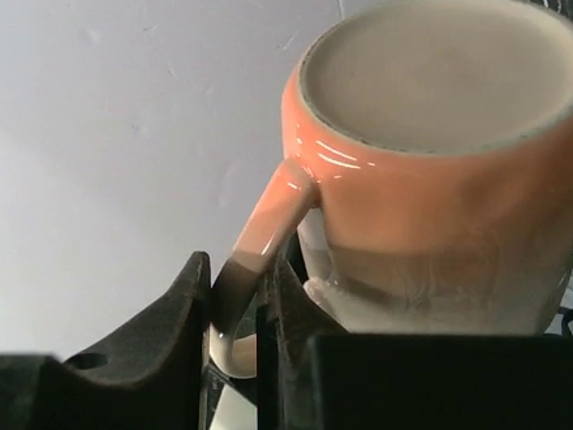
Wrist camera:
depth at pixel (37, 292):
0.63 m
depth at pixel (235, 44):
0.55 m
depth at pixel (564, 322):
0.46 m
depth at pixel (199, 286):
0.12 m
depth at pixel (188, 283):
0.12 m
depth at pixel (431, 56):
0.14 m
